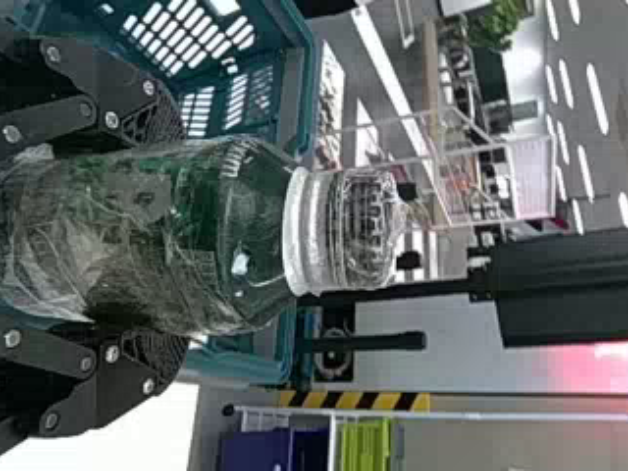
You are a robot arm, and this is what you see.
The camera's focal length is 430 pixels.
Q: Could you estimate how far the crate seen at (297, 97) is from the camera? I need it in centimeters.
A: About 53 centimeters.
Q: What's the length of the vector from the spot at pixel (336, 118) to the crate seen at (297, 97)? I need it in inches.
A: approx 125 inches
